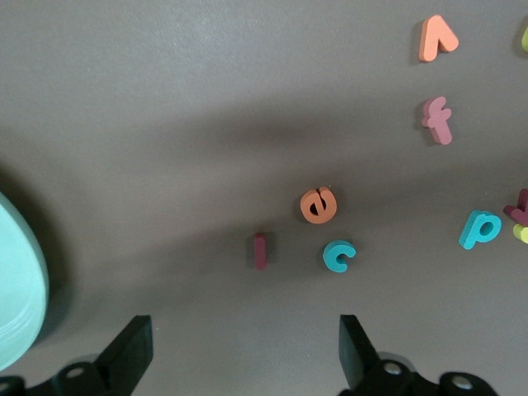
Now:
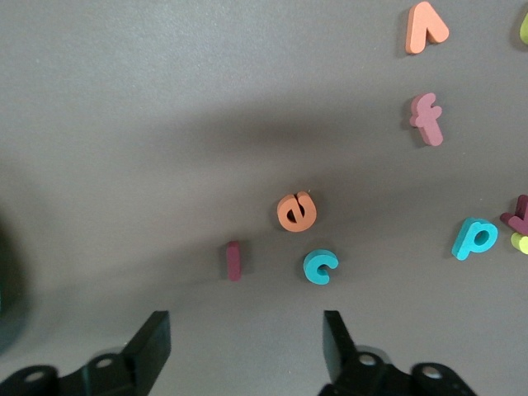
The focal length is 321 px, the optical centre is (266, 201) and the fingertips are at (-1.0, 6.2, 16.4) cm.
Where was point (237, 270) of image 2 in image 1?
[262, 259]
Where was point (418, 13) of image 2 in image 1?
[431, 25]
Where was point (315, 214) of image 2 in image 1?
[335, 207]
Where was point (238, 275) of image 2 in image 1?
[263, 265]
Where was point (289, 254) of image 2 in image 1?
[311, 244]
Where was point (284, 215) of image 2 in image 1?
[307, 209]
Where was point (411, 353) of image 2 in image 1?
[421, 339]
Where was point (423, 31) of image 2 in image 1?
[435, 41]
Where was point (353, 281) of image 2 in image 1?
[369, 269]
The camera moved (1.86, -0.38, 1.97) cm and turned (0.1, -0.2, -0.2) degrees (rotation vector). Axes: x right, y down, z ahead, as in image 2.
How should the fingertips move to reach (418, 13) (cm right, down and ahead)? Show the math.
Same point in image 1: (431, 25)
Lens distortion: small
With the camera's turn undone = (431, 25) rotated by (-0.1, 0.2, 0.2) degrees = (433, 26)
Parallax in x = 433 - 418 = 15 px
Pixels from centre = 433 - 266 = 167 px
Depth = (focal length · move right - pixels from centre · move ahead) / parallax = (321 · 1.86 - 167 · 1.97) / 15 = (597.06 - 328.99) / 15 = 268.07 / 15 = 17.9 cm
Right of the camera ≈ 8.6 cm
Down from the camera ≈ -10.6 cm
From the fingertips = (right, down, depth) - fingertips = (8.6, -10.6, 17.9) - (-1.0, 6.2, 16.4) = (9.6, -16.8, 1.5) cm
Between the fingers? no
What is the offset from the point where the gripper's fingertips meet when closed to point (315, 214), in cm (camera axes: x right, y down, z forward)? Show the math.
Same point in image 1: (335, 207)
Lens distortion: small
With the camera's turn undone = (335, 207) rotated by (-0.1, 0.2, 0.2) degrees = (336, 208)
Parallax in x = 336 - 315 = 21 px
Pixels from centre = 336 - 266 = 70 px
Depth = (focal length · move right - pixels from centre · move ahead) / parallax = (321 · 1.86 - 70 · 1.97) / 21 = (597.06 - 137.9) / 21 = 459.16 / 21 = 21.9 cm
Right of the camera = (x - centre x) · depth / focal length = (315 - 266) · 21.9 / 321 = 3.3 cm
Down from the camera = (y - centre y) · depth / focal length = (214 - 201) · 21.9 / 321 = 0.9 cm
From the fingertips = (right, down, depth) - fingertips = (3.3, 0.9, 21.9) - (-1.0, 6.2, 16.4) = (4.3, -5.3, 5.5) cm
Between the fingers? no
